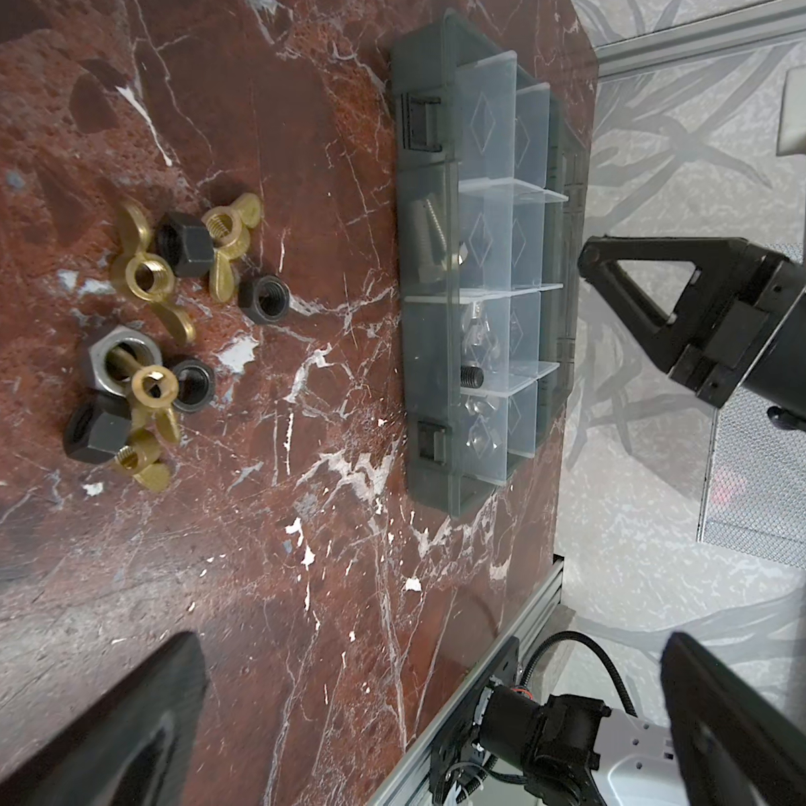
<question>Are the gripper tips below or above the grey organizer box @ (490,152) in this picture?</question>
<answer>Below.</answer>
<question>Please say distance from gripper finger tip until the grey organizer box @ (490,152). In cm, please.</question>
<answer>About 31cm.</answer>
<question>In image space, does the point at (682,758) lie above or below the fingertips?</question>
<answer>Below.</answer>
